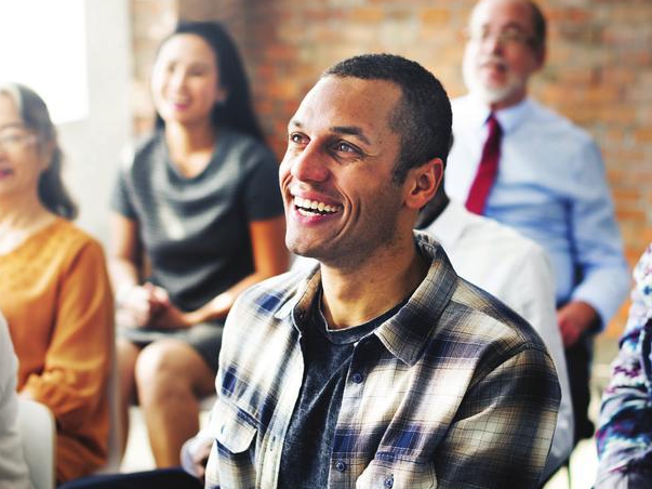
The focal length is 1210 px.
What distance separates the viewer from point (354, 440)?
1543 millimetres

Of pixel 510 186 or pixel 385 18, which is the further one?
pixel 385 18

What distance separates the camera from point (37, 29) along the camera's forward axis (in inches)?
190

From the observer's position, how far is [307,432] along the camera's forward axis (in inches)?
63.5

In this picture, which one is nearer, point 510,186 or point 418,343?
point 418,343

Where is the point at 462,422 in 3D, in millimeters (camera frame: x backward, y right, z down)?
(-1484, 167, 218)

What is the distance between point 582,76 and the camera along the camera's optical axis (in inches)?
213

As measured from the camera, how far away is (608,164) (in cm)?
547

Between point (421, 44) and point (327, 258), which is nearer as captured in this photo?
point (327, 258)

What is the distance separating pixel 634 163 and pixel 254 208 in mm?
2622

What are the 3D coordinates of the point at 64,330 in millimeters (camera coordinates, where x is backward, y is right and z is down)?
(-2675, -577, 190)

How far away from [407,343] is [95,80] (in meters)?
3.69

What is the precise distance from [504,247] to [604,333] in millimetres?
3354

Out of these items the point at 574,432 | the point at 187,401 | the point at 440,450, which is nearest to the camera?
the point at 440,450

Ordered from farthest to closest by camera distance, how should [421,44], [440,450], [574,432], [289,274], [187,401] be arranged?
[421,44]
[187,401]
[574,432]
[289,274]
[440,450]

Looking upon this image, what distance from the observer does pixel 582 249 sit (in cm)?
331

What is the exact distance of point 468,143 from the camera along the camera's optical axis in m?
3.49

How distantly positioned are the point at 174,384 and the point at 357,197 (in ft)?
5.39

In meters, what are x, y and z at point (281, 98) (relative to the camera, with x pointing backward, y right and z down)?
(-5.80, -0.21, -0.69)

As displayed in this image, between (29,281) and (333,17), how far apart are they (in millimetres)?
3237

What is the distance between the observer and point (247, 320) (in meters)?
1.77

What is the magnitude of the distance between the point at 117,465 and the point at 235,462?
1069 mm

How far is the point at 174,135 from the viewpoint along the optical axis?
3506 millimetres
